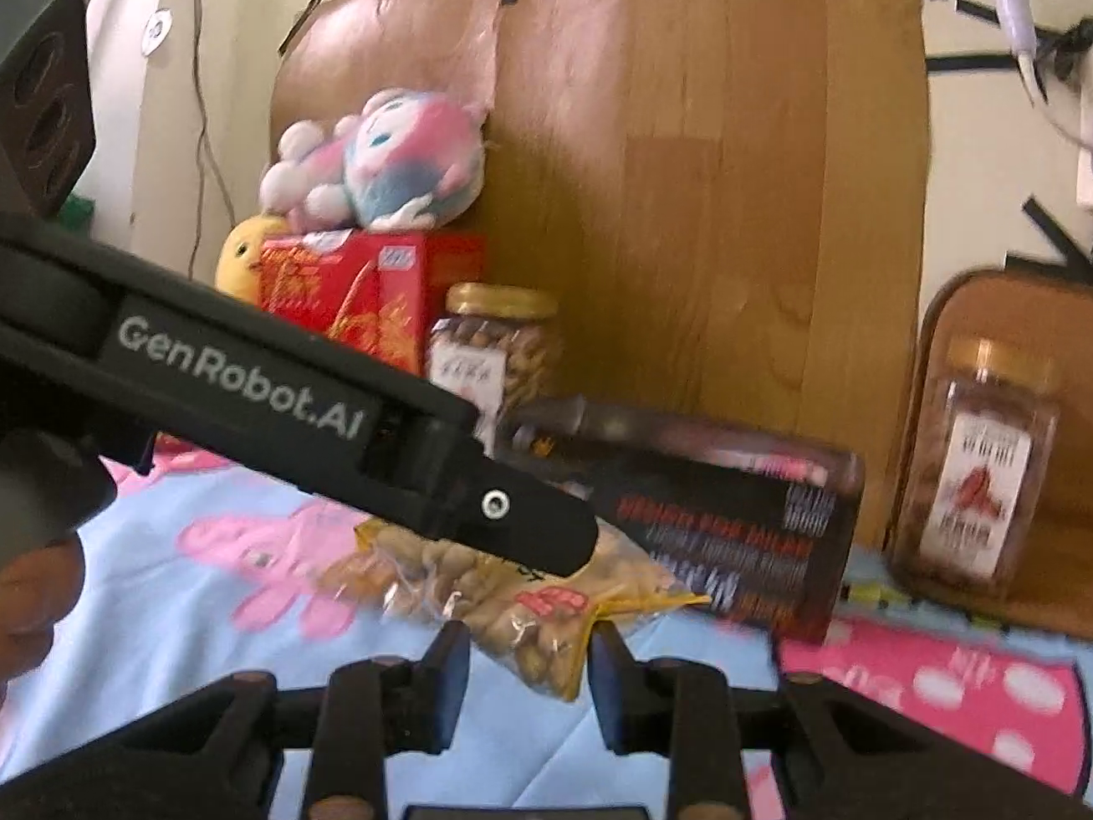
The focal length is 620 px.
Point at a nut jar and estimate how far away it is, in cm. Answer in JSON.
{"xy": [492, 348], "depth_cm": 45.8}
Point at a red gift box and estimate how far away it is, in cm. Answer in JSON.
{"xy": [372, 291], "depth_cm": 49.5}
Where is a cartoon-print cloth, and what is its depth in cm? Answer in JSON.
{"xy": [205, 559], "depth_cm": 32.0}
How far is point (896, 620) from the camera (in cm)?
31.2
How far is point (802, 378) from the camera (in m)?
0.480
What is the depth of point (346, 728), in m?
0.073
